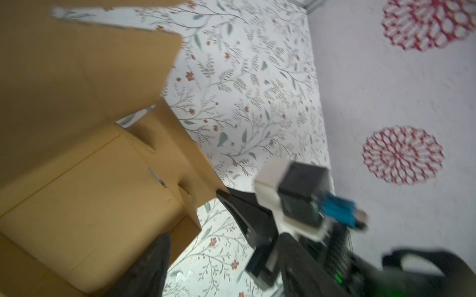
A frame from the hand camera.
Question: Do I correct left or right to get aligned with the box seen at (101, 186)?
Answer: Left!

Question: Distance of the box seen at (101, 186) from the lens?
Answer: I'd estimate 21.6 cm.

